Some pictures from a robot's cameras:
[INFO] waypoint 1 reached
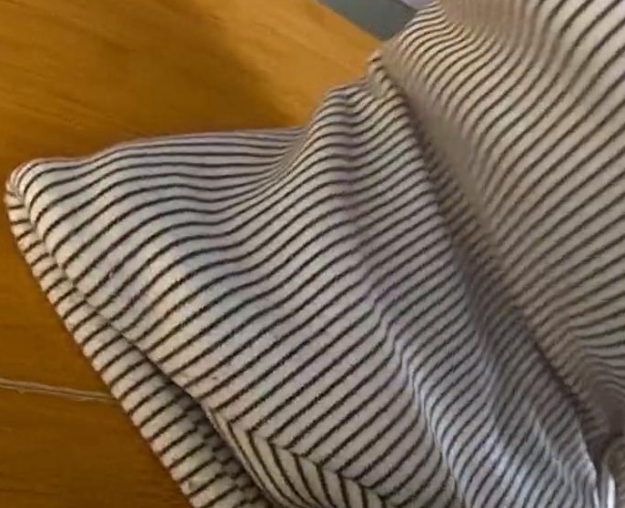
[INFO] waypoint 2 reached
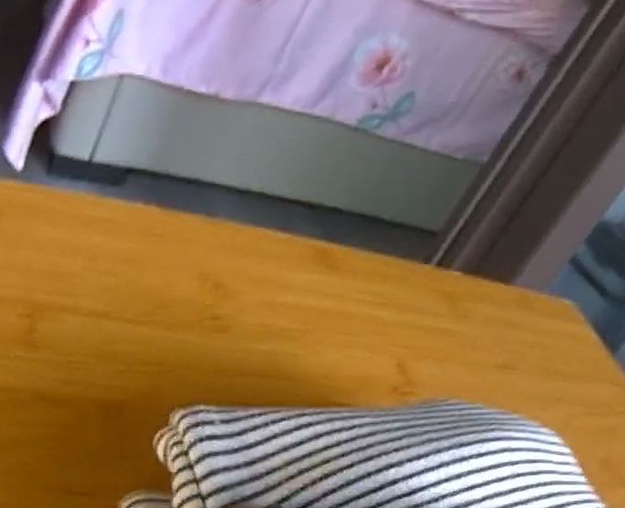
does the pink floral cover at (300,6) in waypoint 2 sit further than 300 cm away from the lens no
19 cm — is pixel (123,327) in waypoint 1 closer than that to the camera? yes
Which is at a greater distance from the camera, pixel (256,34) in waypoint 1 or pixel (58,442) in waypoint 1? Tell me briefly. The farther one is pixel (256,34) in waypoint 1.
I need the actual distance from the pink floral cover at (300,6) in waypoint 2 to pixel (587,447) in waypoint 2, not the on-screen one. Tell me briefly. 95.7 cm
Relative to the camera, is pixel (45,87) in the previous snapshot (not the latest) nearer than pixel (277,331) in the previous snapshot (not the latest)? no
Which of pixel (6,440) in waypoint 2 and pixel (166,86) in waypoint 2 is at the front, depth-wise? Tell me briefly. Should be pixel (6,440) in waypoint 2.
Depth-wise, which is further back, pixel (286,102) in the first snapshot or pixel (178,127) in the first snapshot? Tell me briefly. Looks like pixel (286,102) in the first snapshot.
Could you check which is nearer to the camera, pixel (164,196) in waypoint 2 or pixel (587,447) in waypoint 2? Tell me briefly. Pixel (587,447) in waypoint 2 is closer.
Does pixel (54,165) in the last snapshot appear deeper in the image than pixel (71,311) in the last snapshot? yes
